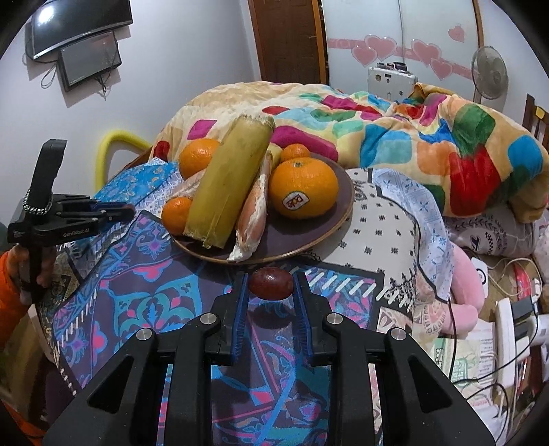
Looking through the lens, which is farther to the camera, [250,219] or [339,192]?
[339,192]

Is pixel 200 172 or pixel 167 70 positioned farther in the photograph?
pixel 167 70

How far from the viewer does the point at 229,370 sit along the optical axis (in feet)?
0.36

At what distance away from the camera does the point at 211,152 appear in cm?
21.3

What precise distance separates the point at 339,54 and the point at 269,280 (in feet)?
6.71

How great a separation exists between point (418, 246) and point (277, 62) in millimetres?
2751

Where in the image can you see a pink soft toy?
[463, 285]

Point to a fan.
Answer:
(489, 74)

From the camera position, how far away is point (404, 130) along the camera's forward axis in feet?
1.34

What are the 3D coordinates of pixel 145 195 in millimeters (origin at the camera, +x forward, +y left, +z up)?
(295, 195, 52)

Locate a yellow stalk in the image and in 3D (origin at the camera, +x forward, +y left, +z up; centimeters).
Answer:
[230,182], at (14.8, 2.7, 3.2)

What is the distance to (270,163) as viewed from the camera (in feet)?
0.60

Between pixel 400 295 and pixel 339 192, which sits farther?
pixel 339 192

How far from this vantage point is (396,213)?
7.40 inches

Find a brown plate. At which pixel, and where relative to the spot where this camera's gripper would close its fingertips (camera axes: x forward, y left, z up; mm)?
(319,237), offset (24, -37, 29)

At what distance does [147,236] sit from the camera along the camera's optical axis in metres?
0.21

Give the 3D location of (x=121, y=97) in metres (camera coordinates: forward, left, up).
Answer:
(0.940, 0.958, 0.849)

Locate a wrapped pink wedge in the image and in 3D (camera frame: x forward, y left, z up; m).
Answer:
[254,213], at (0.139, 0.009, 0.009)

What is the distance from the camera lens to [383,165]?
371 mm

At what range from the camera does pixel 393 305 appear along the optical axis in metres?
0.12

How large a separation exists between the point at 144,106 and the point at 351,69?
5.588 feet

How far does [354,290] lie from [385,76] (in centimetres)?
163.2
